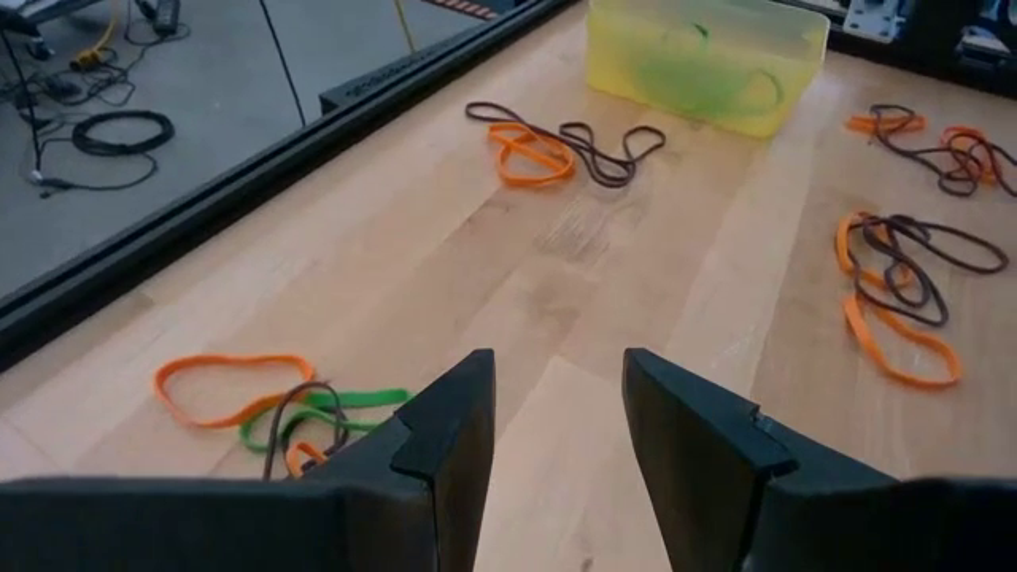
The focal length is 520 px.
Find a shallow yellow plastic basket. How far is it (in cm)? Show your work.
Pixel: (715, 61)
Endpoints: (588, 27), (811, 80)
Size in pixels = √((811 - 588)² + (80 - 27)²) = 229 px
Physical size ≈ 17.7 cm
Depth = focal length × physical size / size in pixels = 520 × 17.7 / 229 = 40.2 cm
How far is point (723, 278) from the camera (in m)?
0.310
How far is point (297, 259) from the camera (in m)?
0.295
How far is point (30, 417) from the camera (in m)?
0.221
